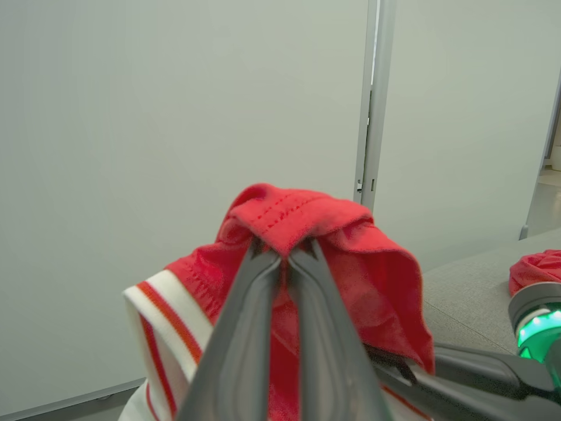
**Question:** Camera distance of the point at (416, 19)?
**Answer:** 71.2 centimetres

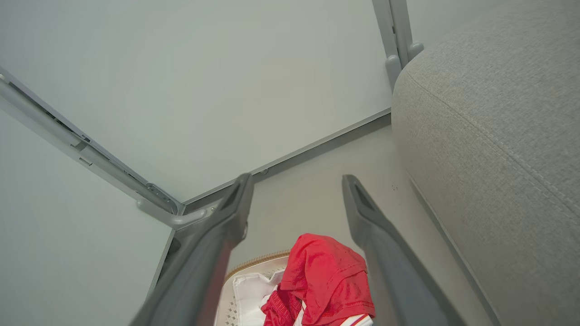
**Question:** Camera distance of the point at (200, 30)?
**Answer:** 55.6 centimetres

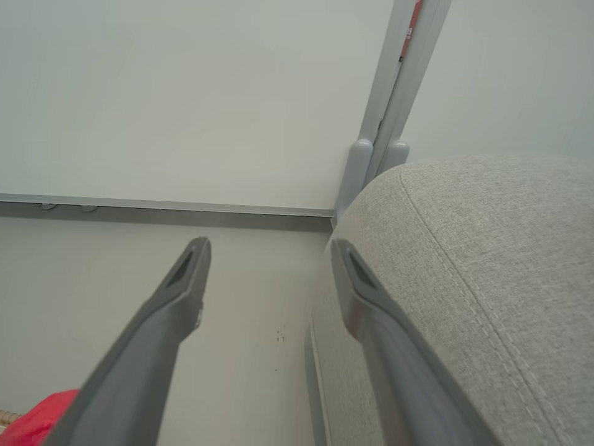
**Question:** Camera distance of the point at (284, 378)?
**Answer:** 44.9 centimetres

